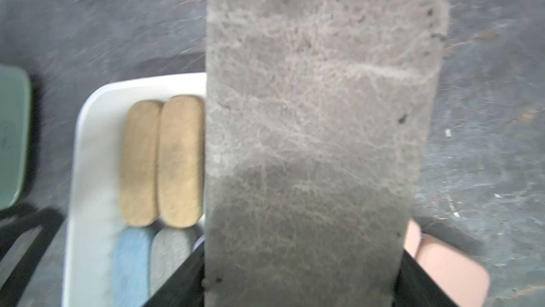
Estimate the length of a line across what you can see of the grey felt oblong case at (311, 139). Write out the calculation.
True size ≈ 6.4 cm
Opposite edges: (206, 138), (425, 142)
Size in the image = √((425 − 206)² + (142 − 138)²) = 219 px
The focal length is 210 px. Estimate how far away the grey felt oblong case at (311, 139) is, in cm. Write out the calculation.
Depth = focal length × true size ÷ size in the image = 210 × 6.4 ÷ 219 = 6.1 cm
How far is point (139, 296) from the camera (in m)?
0.270
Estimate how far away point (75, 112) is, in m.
0.370
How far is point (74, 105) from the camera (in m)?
0.372
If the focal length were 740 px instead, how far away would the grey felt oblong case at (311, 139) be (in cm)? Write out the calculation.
Depth = focal length × true size ÷ size in the image = 740 × 6.4 ÷ 219 = 21.6 cm
